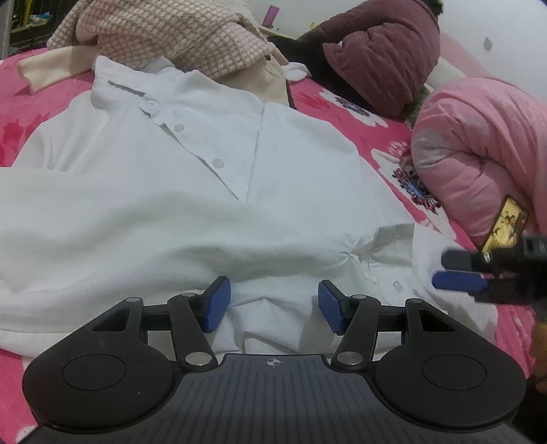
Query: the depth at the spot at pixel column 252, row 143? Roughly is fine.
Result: The spot at pixel column 252, row 143 sits 28 centimeters from the camera.
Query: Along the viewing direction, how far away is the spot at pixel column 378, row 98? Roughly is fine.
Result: The camera is separated from the spot at pixel column 378, row 98 by 75 centimeters.
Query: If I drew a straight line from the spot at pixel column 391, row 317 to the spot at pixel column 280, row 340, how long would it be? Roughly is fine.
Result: The distance of the spot at pixel column 391, row 317 from the spot at pixel column 280, row 340 is about 7 centimeters.
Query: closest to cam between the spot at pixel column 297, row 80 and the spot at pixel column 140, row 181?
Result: Of the spot at pixel column 297, row 80 and the spot at pixel column 140, row 181, the one in front from the camera's view is the spot at pixel column 140, row 181.
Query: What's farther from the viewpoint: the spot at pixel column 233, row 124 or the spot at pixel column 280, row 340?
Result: Between the spot at pixel column 233, row 124 and the spot at pixel column 280, row 340, the greater distance from the camera belongs to the spot at pixel column 233, row 124.
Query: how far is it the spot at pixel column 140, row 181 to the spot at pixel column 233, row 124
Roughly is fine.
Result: The spot at pixel column 233, row 124 lies at a distance from the spot at pixel column 140, row 181 of about 15 centimeters.
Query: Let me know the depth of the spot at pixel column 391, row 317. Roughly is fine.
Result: The distance from the camera to the spot at pixel column 391, row 317 comes out to 9 centimeters.
